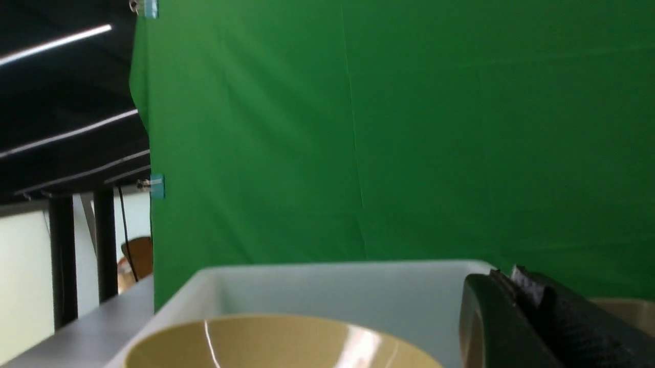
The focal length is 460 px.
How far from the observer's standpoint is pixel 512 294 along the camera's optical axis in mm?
102

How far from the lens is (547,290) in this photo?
10.3 centimetres

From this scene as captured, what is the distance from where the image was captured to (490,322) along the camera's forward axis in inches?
3.65

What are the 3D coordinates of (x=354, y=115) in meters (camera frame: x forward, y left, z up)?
(0.539, -0.029, 0.087)

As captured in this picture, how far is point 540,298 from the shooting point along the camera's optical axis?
0.10 metres

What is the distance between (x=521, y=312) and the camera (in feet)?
0.31

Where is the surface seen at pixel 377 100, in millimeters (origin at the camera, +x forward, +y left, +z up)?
(536, -56, 103)

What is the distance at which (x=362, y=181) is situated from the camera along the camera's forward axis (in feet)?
1.76

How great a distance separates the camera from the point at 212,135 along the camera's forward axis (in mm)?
560

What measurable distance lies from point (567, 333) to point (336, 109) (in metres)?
0.47

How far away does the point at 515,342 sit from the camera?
85 mm

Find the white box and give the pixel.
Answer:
(333, 285)
